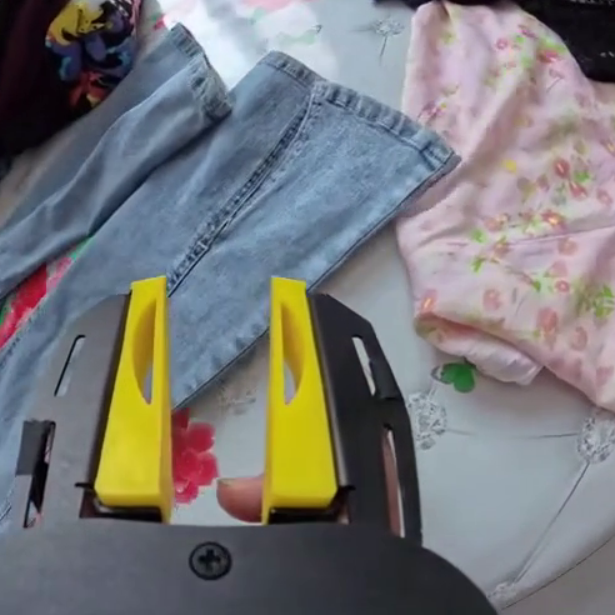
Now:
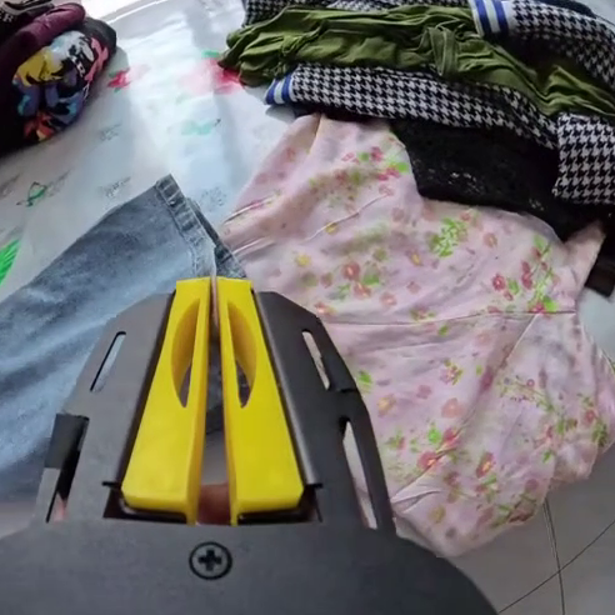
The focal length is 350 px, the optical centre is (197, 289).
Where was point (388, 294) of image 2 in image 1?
[601, 190]
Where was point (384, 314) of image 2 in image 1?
[608, 214]
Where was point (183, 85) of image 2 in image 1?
[251, 3]
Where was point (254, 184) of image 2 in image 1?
[414, 82]
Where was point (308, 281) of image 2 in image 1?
[524, 188]
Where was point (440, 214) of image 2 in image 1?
[610, 96]
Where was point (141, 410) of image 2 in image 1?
moved
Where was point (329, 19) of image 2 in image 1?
out of view
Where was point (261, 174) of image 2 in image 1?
[418, 70]
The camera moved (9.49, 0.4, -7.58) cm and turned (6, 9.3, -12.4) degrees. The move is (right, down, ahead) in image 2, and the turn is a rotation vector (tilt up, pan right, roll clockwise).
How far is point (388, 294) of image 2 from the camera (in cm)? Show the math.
In image 1: (601, 190)
Lens distortion: too large to triangulate
Estimated depth ≈ 24.0 cm
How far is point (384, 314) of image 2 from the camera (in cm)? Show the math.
In image 1: (608, 214)
Lens distortion: too large to triangulate
Estimated depth ≈ 23.5 cm
